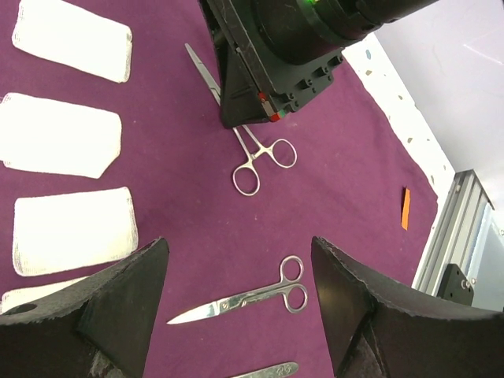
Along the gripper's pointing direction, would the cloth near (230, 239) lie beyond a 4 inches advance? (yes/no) no
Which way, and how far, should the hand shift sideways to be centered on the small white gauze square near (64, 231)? left 4.6 inches
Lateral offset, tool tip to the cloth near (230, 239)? left 0.6 inches
